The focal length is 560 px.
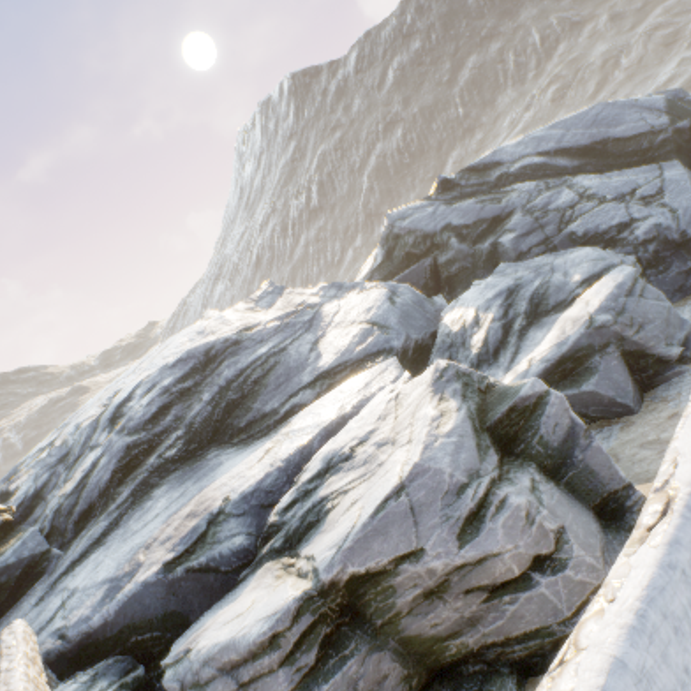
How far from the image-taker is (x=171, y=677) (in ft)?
25.0

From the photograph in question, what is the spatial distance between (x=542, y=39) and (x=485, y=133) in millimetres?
15057

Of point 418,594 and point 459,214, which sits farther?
point 459,214

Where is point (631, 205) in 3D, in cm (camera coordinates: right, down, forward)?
(925, -444, 1888)

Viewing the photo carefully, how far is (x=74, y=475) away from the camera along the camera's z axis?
15.7 m

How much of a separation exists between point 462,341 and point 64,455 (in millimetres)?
13122

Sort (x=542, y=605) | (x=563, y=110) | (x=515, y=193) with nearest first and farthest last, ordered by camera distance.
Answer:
(x=542, y=605) → (x=515, y=193) → (x=563, y=110)

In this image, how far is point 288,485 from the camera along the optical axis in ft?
36.2

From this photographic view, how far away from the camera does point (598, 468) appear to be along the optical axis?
28.6ft

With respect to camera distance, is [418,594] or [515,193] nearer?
[418,594]

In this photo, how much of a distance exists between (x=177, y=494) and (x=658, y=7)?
3185 inches

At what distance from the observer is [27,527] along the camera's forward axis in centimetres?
1499

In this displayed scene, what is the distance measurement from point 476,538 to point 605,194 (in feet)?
54.9

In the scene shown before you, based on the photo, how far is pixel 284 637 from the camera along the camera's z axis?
6.64 meters

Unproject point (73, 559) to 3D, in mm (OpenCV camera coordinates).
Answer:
(-6595, 5210, 13128)

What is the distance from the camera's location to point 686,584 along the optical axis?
3447 millimetres

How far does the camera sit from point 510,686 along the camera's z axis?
6.68m

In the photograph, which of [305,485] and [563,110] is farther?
[563,110]

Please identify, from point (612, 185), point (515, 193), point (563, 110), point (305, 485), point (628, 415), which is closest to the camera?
point (305, 485)

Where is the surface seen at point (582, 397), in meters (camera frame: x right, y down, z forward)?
(5.14, 1.18, 12.30)

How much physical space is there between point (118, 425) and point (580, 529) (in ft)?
43.6

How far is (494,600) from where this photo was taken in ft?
22.0

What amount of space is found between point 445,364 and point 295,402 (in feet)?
21.5
